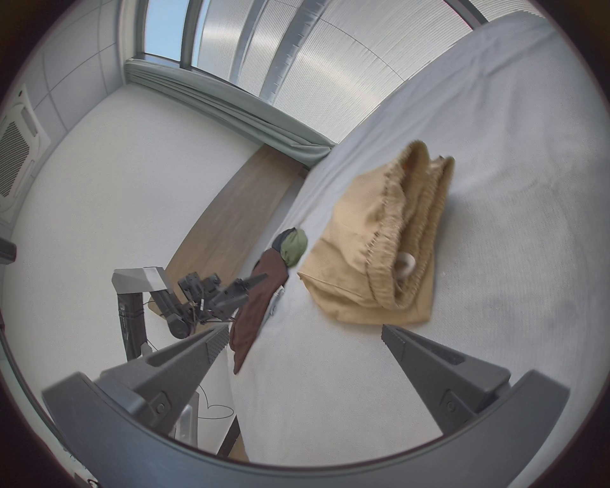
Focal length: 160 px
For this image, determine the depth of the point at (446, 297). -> roughly 0.108 m
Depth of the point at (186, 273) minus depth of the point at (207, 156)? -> roughly -0.237 m
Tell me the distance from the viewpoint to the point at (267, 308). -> roughly 0.445 m
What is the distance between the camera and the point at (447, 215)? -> roughly 0.140 m
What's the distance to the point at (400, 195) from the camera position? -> roughly 0.137 m
